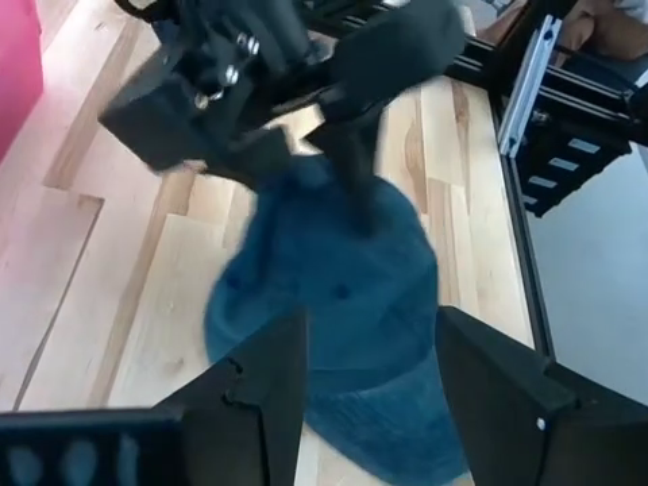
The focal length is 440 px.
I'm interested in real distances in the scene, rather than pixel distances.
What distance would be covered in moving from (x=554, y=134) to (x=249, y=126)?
513 millimetres

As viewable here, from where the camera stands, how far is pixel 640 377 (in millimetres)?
1464

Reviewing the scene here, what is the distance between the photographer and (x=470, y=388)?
84 millimetres

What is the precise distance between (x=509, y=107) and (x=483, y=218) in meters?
0.154

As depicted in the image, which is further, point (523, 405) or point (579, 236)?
point (579, 236)

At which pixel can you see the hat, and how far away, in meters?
(335, 311), 0.260 meters

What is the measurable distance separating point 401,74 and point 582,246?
1841mm

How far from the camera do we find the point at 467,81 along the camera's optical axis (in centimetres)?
54.2

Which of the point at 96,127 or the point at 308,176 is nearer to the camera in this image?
the point at 308,176

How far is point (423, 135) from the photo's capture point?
46.7 centimetres

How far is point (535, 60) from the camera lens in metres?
0.471

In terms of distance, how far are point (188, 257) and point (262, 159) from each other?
116 mm

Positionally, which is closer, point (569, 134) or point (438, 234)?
point (438, 234)

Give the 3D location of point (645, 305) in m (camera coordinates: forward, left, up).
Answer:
(1.646, -1.257, -0.245)

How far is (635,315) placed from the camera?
160.4cm

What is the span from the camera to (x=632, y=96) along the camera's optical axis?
590mm

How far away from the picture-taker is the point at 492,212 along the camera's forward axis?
1.446 feet

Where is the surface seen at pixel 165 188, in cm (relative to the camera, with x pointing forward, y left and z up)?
(34.0, 12.2, 4.2)
